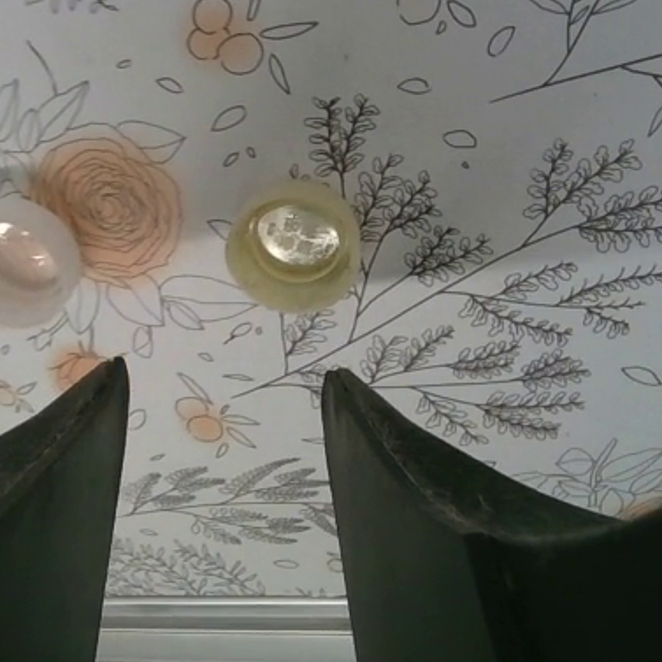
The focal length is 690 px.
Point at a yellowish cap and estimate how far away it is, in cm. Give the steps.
Location: (294, 243)
Edge pixels: (227, 245), (359, 245)
Span in the image = 359 − 227 = 132 px
True span ≈ 3.1 cm
Distance from the camera = focal length × true span / span in the image = 690 × 3.1 / 132 = 16.2 cm
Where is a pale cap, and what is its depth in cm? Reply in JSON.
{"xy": [13, 264], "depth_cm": 18.3}
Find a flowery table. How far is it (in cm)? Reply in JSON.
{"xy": [545, 134], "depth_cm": 14.2}
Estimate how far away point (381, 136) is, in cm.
14.9
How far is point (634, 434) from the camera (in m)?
0.176
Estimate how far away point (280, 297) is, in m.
0.161
